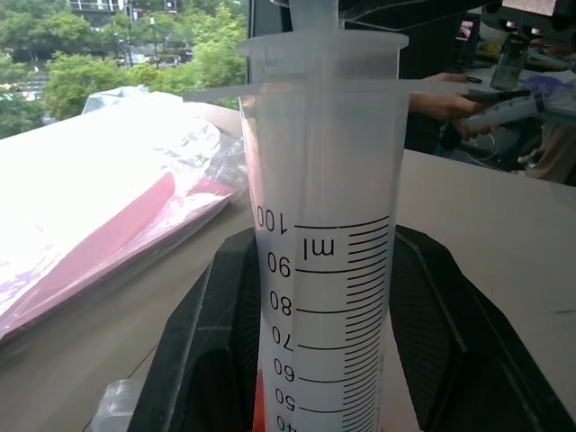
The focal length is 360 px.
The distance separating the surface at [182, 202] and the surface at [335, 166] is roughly 29.9 cm.
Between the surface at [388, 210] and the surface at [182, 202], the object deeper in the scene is the surface at [182, 202].
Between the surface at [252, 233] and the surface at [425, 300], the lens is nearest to the surface at [425, 300].
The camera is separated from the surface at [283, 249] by 8.1 cm.
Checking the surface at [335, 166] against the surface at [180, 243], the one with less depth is the surface at [335, 166].
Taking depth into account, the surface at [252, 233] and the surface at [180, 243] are 25.1 cm apart.
